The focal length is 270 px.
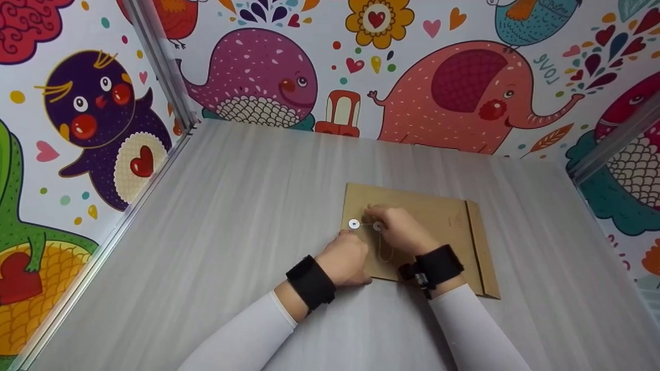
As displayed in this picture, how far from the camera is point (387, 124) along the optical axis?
0.78 metres

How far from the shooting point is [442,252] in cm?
46.8

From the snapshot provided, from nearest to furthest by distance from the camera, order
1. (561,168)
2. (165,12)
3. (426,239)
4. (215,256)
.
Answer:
(426,239) < (215,256) < (165,12) < (561,168)

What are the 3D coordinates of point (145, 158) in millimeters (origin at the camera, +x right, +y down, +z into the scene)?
(-491, -60, 711)

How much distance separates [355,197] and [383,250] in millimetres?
150

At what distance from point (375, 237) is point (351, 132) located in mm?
347

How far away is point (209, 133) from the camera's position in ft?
2.61

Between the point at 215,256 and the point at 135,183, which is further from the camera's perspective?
the point at 135,183

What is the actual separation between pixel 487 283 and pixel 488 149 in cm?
42.0

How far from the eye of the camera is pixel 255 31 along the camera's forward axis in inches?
24.79

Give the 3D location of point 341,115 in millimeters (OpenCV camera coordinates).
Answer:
(31, -188, 778)

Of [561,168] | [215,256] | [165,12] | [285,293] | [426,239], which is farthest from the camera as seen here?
[561,168]

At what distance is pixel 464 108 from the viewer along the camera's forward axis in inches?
28.17

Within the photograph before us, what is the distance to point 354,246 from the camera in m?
0.49

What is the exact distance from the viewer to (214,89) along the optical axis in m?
0.76

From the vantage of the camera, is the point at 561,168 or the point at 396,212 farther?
the point at 561,168

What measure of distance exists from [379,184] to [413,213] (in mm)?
117

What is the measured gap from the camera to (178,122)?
822mm

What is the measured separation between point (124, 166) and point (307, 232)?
0.47m

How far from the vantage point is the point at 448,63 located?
633 mm

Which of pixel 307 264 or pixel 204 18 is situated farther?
pixel 204 18

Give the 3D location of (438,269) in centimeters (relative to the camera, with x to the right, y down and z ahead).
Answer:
(18.6, 15.3, 46.3)

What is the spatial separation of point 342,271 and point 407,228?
15.2cm
